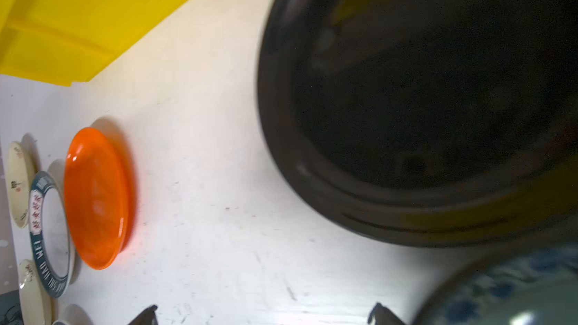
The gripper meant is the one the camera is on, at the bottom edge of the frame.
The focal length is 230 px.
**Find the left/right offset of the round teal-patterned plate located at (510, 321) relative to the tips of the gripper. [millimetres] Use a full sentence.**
The TCP must translate sideways to align with the round teal-patterned plate located at (510, 321), by 101 mm right.

